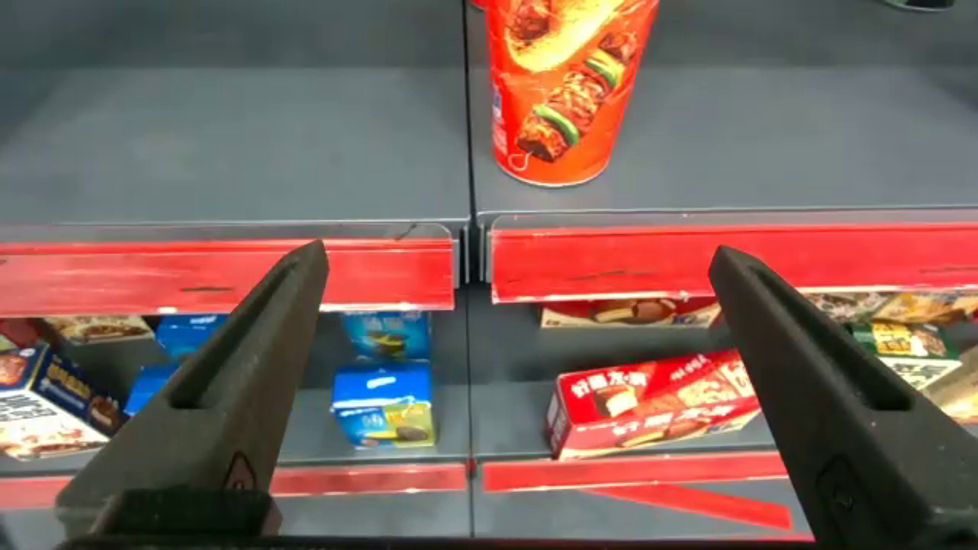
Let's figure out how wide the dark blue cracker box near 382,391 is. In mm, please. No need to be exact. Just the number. 95
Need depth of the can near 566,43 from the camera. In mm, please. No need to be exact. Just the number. 211
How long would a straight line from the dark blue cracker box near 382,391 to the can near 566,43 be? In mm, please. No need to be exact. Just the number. 380
